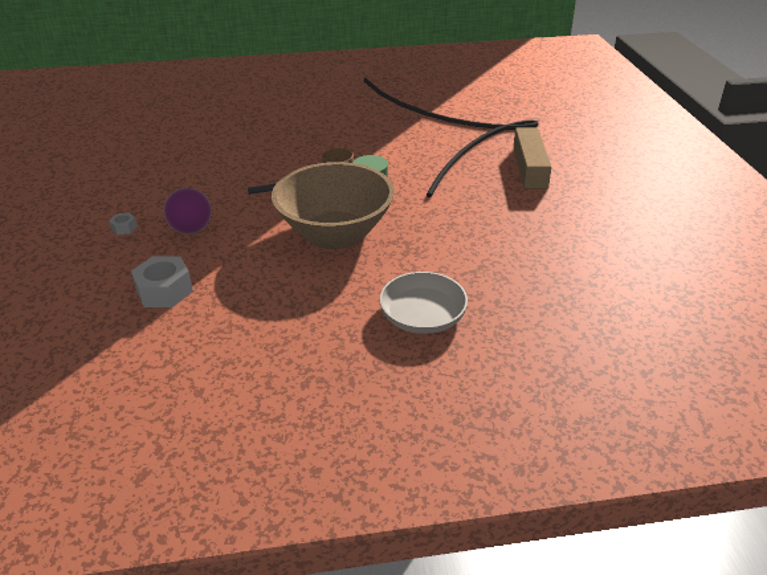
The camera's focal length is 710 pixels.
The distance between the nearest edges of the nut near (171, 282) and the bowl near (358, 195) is 3.3 inches.
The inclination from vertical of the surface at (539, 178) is 0 degrees.
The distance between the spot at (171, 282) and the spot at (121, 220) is 5.2 inches.
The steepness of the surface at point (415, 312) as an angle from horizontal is 0 degrees.
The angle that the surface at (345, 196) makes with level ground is 55 degrees.
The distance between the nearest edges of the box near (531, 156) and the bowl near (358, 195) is 5.4 inches.
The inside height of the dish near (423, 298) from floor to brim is 0.4 inches.
